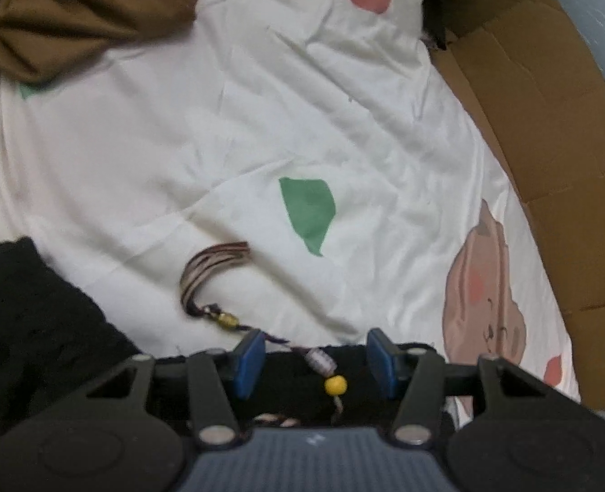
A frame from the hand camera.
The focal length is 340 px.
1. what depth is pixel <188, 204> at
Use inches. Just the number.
7.0
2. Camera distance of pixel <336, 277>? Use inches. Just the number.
8.6
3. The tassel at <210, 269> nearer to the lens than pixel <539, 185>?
Yes.
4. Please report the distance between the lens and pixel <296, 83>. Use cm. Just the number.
23.5
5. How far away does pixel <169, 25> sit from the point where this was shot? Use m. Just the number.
0.165
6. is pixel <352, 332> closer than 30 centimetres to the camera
Yes.
